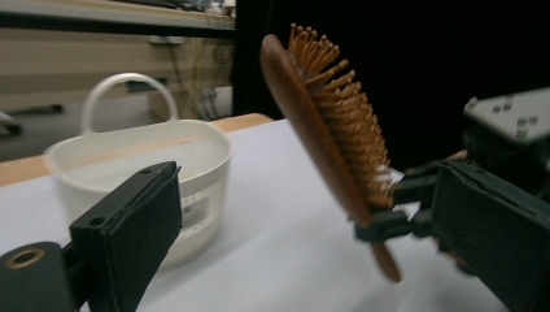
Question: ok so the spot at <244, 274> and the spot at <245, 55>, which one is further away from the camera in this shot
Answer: the spot at <245, 55>

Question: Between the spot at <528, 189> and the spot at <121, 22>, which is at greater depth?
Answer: the spot at <121, 22>

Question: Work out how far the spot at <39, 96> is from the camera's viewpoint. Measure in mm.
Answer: 1154 mm

